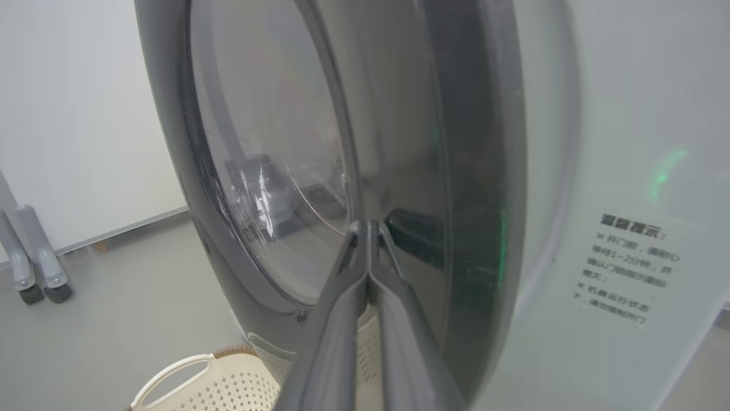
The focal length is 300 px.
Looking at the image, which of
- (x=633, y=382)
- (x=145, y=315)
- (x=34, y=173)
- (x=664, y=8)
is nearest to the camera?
(x=664, y=8)

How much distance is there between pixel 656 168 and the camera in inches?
4.43

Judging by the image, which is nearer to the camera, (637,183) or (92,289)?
(637,183)

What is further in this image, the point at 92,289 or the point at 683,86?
the point at 92,289

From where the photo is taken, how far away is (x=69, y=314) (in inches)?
27.36

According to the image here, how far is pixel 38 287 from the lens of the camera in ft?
2.495

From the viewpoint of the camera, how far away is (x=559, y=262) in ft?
0.460

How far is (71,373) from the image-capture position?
543mm

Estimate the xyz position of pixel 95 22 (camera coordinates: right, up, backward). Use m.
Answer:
(-0.773, 0.528, -0.823)

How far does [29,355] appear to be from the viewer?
58.2 cm

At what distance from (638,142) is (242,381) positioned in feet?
1.739

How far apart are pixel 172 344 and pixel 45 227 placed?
2.117 feet

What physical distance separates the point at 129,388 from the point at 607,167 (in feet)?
2.517

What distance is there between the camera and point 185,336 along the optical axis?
0.629 meters

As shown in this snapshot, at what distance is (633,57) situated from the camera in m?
0.110

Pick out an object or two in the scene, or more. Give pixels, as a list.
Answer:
- washing machine door (260, 136)

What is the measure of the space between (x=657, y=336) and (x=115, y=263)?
1212 millimetres

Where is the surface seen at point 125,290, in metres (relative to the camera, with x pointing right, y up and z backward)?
(-0.664, -0.234, -0.773)
